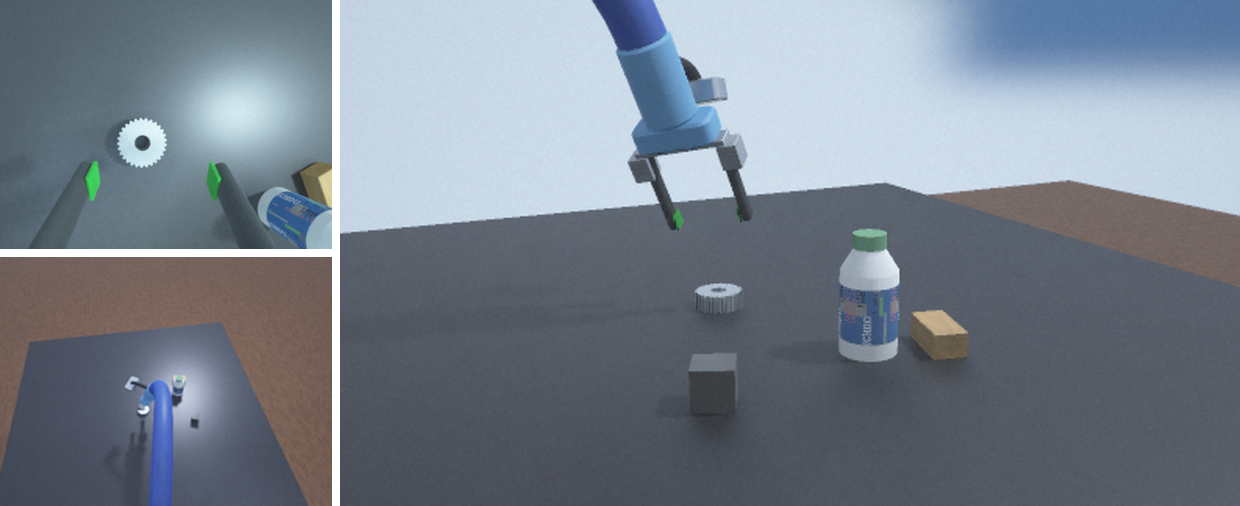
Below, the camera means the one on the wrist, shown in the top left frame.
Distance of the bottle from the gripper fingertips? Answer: 16.9 centimetres from the fingertips.
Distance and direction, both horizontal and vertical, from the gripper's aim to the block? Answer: Needs 20.3 centimetres to the right and 8.1 centimetres down to point at the block.
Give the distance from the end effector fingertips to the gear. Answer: That's about 7.6 centimetres.
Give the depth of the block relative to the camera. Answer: I'd say 22.6 centimetres.
